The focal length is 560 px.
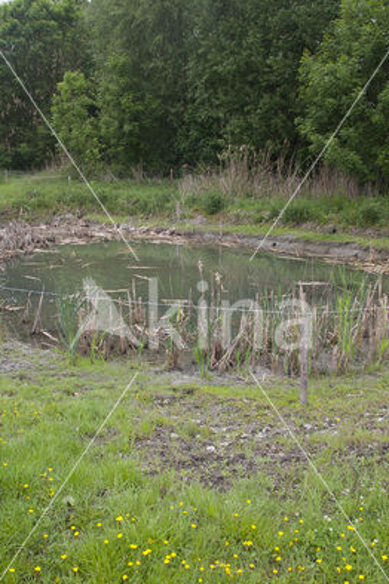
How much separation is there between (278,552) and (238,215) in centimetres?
1734

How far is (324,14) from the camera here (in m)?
21.7

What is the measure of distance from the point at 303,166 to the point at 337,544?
21076 millimetres

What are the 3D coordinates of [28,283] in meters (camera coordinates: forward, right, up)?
(12.75, -3.73, 0.17)

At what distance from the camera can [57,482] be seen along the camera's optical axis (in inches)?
132

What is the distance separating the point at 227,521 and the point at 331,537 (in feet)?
1.80

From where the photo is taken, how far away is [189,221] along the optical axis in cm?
2042

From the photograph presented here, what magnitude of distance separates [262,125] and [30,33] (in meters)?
16.6

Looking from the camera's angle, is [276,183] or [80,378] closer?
[80,378]

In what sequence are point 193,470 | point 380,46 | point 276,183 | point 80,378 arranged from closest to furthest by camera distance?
point 193,470
point 80,378
point 380,46
point 276,183

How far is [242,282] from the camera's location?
12.8m

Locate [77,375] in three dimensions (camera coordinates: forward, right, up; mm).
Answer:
(6495, -1349, -975)

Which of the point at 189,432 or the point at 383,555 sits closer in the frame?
the point at 383,555

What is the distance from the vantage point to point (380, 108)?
1646 cm

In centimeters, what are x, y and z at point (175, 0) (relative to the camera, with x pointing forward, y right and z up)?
(2660, -85, 1341)

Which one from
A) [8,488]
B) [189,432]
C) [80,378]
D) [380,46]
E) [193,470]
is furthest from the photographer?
[380,46]

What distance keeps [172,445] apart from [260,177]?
1778cm

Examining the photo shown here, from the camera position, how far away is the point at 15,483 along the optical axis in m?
3.26

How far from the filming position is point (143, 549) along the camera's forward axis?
271 cm

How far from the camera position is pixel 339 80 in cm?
1695

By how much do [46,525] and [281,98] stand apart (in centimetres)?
2223

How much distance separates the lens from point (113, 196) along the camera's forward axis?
78.0 ft

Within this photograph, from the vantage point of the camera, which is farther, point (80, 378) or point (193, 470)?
point (80, 378)
